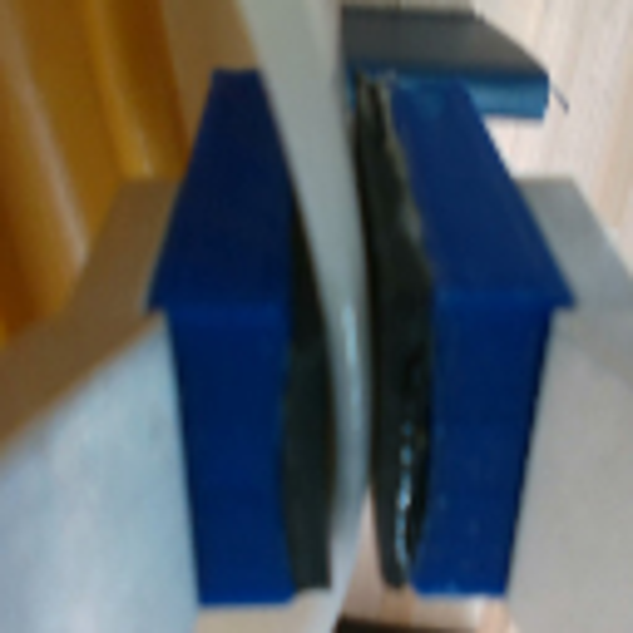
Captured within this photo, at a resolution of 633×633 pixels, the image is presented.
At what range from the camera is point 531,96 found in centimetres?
32.2

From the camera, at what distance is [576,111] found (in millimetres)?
464

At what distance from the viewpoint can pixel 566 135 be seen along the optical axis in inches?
18.48

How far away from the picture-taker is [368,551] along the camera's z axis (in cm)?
59.7

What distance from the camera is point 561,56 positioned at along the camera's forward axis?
451 mm

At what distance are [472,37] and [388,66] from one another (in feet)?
0.280

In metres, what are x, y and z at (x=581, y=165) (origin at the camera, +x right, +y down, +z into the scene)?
(0.204, -0.086, 0.477)

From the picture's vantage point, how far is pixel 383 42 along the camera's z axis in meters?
0.354

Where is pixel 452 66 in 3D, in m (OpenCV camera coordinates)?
(0.071, -0.098, 0.325)

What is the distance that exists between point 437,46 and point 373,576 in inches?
15.86

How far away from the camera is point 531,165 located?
47.6cm

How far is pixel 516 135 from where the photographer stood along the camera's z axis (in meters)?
0.469

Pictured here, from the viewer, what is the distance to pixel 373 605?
621 mm

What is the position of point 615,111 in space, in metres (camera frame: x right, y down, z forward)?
(0.224, -0.115, 0.464)
